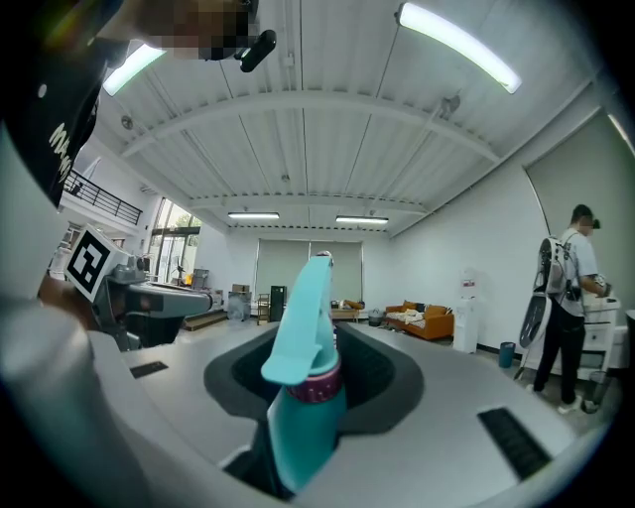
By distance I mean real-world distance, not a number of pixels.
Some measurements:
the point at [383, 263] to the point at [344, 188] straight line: 2.90 m
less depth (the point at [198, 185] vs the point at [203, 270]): The point at [198, 185]
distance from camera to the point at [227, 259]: 4.38 m
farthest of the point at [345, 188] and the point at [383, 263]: The point at [383, 263]
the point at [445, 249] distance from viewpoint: 2.43 m
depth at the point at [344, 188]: 2.58 m
